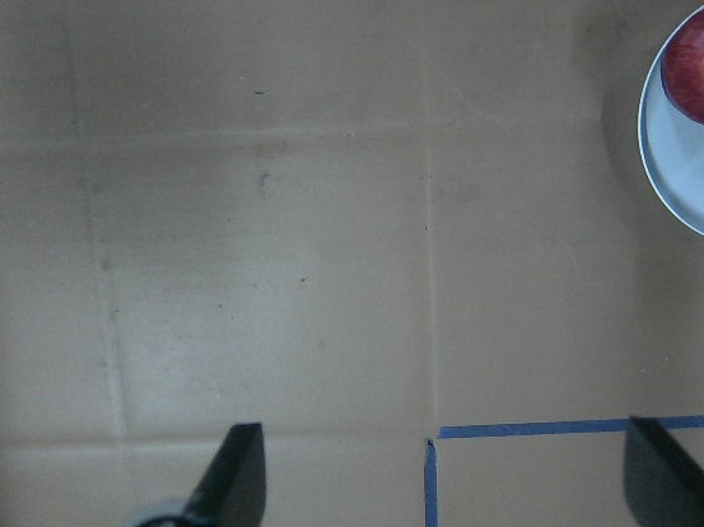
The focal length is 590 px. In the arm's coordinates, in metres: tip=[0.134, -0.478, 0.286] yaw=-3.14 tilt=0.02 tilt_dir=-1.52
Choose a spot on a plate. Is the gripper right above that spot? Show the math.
Plate: at (663, 158)
Where the gripper would land: (415, 266)
Error right in the picture: about 0.181 m
Error up in the picture: about 0.077 m
Picture right, in the arm's axes = (cos(yaw), sin(yaw)) = (cos(-3.14), sin(-3.14)) = (-1.000, -0.002)
Picture up, in the arm's axes = (-sin(yaw), cos(yaw)) = (0.002, -1.000)
Move = error right * picture right + error up * picture up = 0.181 * (-1.000, -0.002) + 0.077 * (0.002, -1.000) = (-0.181, -0.077) m
Goal = tip + move = (0.134, -0.478) + (-0.181, -0.077) = (-0.047, -0.555) m
Length of the move = sqrt((-0.181)^2 + (-0.077)^2) = 0.197 m
Lined up (within 0.02 m)? 0.197 >= 0.02, so no
